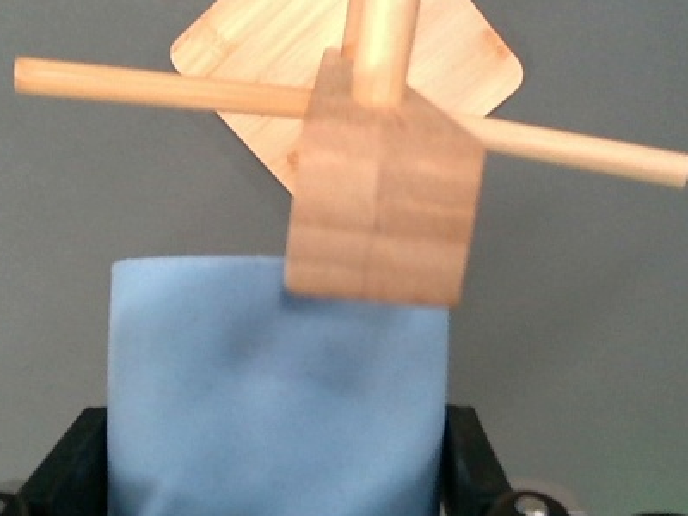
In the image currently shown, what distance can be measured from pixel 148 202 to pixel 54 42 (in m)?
0.12

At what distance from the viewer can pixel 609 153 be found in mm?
187

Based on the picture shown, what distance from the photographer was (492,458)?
0.439 ft

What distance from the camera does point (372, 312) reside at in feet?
0.40

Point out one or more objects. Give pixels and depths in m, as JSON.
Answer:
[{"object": "cup", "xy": [272, 429], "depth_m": 0.123}]

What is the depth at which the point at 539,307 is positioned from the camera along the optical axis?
18.33 inches

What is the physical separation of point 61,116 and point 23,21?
6.2cm

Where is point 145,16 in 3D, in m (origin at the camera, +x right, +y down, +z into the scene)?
(-0.123, -0.150, 0.395)

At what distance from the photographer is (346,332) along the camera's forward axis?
0.12m

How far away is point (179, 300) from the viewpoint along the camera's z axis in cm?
11.9

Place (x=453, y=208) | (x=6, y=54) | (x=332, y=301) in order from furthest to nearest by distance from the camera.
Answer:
(x=6, y=54) > (x=332, y=301) > (x=453, y=208)

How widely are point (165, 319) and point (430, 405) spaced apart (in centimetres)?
5.3

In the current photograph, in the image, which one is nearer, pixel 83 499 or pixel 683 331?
pixel 83 499

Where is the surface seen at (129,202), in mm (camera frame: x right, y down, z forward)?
(-143, -37, 435)

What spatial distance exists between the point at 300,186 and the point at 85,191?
38.2 cm

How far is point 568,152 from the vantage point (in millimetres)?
188

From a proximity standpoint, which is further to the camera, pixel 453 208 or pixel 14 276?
pixel 14 276

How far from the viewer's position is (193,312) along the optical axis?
0.12 meters
